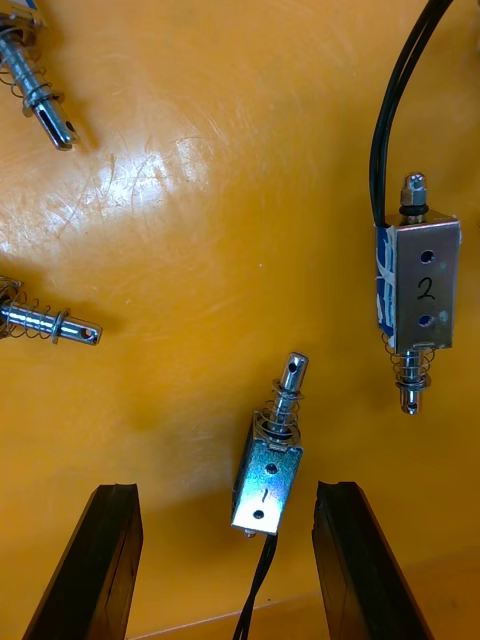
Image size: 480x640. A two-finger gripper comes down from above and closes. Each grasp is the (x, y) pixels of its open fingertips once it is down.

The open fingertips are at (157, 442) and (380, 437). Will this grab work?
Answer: Yes

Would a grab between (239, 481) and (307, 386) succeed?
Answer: No

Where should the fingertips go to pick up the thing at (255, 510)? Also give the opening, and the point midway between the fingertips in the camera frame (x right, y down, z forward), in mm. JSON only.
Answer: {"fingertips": [[208, 423], [333, 447]], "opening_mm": 36, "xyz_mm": [12, 36, 111]}

